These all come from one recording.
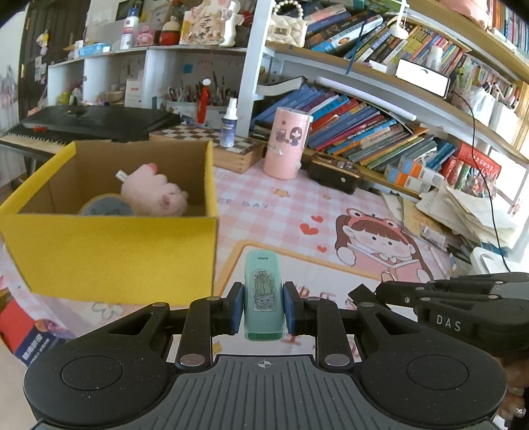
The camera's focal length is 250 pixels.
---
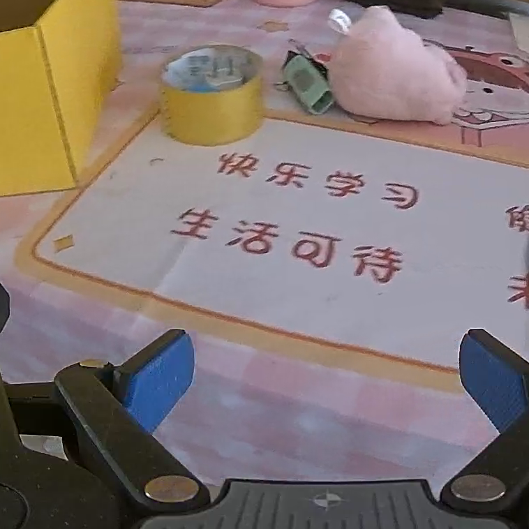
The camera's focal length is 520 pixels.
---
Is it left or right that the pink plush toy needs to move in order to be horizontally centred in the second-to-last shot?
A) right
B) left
A
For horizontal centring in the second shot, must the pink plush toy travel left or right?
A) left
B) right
A
